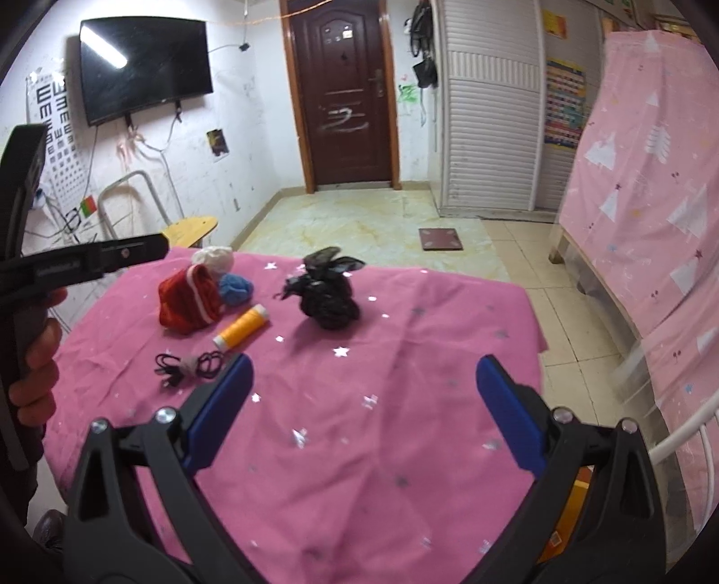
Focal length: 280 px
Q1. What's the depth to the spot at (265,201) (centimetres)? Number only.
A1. 232.4

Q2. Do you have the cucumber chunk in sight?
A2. No

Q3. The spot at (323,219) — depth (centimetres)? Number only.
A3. 211.4

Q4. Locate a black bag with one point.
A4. (325,292)

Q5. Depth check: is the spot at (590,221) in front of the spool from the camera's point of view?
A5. No

